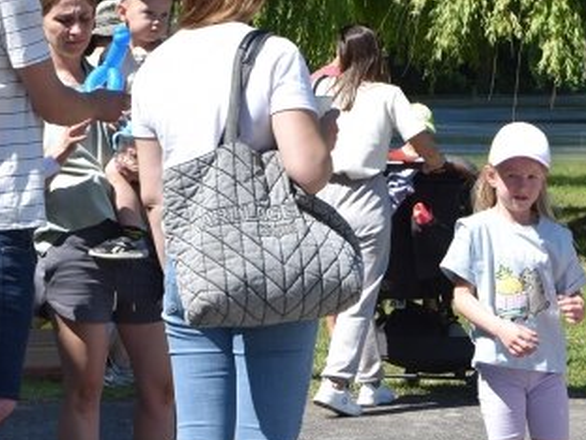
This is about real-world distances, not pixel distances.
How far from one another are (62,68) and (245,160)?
174 cm

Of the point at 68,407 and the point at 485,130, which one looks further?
the point at 485,130

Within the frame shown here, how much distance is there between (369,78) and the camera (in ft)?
30.1

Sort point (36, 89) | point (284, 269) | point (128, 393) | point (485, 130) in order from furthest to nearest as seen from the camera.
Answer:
point (485, 130), point (128, 393), point (36, 89), point (284, 269)

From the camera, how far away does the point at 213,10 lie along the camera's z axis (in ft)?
16.4

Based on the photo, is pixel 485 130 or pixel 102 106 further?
pixel 485 130

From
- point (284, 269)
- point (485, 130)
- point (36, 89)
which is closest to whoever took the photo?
point (284, 269)

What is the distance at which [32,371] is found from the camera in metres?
10.1

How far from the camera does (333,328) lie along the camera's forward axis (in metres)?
9.32

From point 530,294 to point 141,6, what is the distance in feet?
5.50

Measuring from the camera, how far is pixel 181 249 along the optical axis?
4.80 m

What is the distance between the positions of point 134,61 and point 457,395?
11.9ft

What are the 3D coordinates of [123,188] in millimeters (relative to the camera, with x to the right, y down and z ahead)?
(-489, -89, 6179)

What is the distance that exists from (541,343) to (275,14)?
11537 millimetres

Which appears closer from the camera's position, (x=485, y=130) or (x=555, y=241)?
(x=555, y=241)

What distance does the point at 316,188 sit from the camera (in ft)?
16.0

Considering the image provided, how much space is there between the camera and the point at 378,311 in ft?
33.1

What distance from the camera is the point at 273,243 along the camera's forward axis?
473 centimetres

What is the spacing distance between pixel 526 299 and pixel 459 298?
18 centimetres

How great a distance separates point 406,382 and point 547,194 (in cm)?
421

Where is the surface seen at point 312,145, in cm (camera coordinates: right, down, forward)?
(4, -17, 483)

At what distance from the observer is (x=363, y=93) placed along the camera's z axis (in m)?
9.10

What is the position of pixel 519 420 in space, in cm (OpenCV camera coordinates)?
(62, 55, 578)
